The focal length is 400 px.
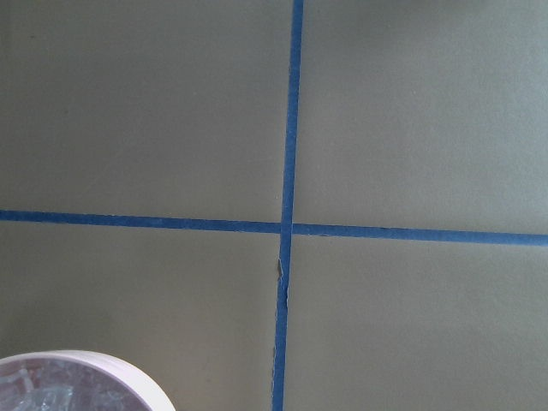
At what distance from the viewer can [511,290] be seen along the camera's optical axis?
1.160 ft

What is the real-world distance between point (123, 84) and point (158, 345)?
0.820 feet

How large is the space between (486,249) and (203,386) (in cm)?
28.3

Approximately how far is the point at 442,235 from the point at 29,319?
38.9 centimetres

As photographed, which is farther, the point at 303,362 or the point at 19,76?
the point at 19,76

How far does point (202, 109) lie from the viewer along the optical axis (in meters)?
0.38

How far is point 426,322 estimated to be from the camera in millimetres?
354

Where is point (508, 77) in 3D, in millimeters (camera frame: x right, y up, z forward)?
(219, 119, 370)

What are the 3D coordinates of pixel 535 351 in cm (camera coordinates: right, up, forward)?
(23.0, -13.0, 34.8)

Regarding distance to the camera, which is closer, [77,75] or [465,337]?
[465,337]

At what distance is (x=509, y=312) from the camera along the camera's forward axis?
0.35 meters

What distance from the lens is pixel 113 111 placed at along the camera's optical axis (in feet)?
1.26

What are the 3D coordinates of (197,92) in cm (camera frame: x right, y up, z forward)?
(-7.5, 10.8, 38.1)

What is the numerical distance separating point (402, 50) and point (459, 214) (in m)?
0.16

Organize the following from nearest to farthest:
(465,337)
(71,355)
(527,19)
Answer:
1. (71,355)
2. (465,337)
3. (527,19)

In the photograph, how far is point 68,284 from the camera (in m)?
0.37

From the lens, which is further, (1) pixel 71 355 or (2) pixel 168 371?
(2) pixel 168 371

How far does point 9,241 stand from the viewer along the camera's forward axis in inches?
14.77

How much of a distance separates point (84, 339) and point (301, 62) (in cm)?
33.0

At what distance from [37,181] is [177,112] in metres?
0.15

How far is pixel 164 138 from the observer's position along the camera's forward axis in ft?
1.24

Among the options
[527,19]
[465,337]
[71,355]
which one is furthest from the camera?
[527,19]

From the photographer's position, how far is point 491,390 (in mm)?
347
